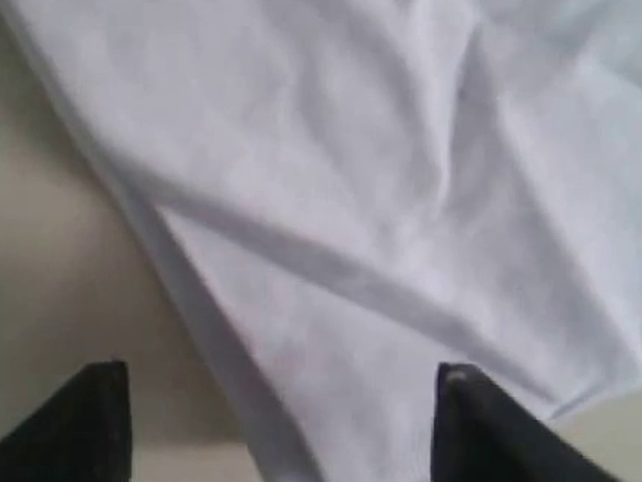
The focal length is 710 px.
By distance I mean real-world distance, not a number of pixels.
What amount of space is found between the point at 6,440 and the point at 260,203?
0.058 meters

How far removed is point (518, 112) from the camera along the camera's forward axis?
0.138 meters

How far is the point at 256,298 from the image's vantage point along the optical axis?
139 millimetres

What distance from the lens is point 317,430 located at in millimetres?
157

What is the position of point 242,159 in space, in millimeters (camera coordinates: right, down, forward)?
(-14, -14, 122)

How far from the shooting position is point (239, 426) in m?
0.166

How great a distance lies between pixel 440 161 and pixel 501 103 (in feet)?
0.050

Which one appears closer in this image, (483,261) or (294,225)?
(294,225)

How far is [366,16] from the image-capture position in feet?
0.383

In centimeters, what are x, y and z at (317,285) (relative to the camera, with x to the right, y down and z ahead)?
(-0.1, 0.9, 14.3)

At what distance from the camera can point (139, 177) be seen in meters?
0.117

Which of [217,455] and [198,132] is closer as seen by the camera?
[198,132]

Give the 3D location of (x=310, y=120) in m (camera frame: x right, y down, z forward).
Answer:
(-0.002, -0.021, 0.123)

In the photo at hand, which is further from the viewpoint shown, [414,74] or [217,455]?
[217,455]

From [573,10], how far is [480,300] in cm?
6.4

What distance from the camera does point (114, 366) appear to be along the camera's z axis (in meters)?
0.112

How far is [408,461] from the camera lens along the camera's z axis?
168 mm

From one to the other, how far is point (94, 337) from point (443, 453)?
2.70 inches

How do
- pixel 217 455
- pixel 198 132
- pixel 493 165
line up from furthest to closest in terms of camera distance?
pixel 217 455 > pixel 493 165 > pixel 198 132

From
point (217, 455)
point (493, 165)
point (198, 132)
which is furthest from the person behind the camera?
point (217, 455)

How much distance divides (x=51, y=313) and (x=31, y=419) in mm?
40

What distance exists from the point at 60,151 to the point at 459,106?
71mm

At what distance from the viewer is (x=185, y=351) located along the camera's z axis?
14.7 centimetres
